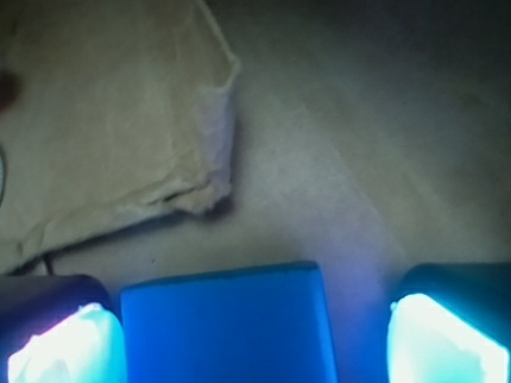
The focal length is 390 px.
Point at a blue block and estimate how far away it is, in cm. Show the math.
Position in the image: (232, 357)
Edges: (128, 372), (331, 350)
Size in pixels = √((331 − 128)² + (372 − 350)²) = 204 px
Physical size ≈ 3.0 cm
Distance from the camera = focal length × physical size / size in pixels = 390 × 3.0 / 204 = 5.7 cm
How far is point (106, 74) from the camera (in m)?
0.077
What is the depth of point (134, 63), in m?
0.076
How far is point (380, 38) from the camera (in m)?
0.070
